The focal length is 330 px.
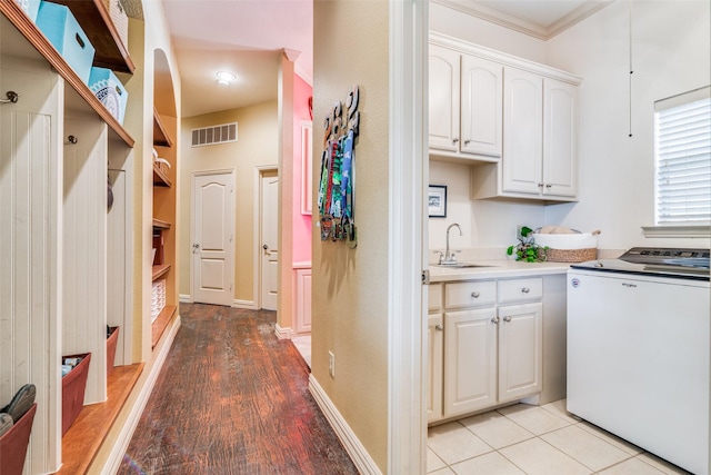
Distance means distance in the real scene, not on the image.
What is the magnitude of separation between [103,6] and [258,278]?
3.69 metres

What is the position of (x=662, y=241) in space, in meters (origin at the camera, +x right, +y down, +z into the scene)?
(1.99, 0.03, 2.14)

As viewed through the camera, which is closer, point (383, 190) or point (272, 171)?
point (383, 190)

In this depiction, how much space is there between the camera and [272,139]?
470cm

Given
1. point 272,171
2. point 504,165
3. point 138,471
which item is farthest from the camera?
point 272,171

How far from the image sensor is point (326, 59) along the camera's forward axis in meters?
2.04

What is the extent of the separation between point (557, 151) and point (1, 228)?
324 centimetres

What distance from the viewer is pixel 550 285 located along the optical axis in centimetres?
216

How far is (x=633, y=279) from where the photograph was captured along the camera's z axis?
1.73 m

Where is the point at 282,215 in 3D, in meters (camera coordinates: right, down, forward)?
(-0.76, -0.23, 3.47)

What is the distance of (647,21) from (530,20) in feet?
3.16

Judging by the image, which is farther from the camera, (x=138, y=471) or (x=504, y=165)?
(x=504, y=165)

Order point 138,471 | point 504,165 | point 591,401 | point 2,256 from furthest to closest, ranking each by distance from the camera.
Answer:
point 504,165 > point 591,401 > point 138,471 > point 2,256

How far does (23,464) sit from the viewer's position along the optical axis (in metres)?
1.02

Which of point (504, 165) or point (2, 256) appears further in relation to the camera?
point (504, 165)

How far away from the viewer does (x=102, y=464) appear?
1.39 meters

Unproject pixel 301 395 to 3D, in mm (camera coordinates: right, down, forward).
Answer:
(-362, 1059, 2223)

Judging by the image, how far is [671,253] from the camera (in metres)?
1.96

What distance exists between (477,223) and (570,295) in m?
0.89

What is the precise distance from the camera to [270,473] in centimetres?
149

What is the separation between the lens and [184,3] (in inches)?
110

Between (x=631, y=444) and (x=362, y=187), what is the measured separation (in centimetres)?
199

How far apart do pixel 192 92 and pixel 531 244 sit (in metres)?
4.50
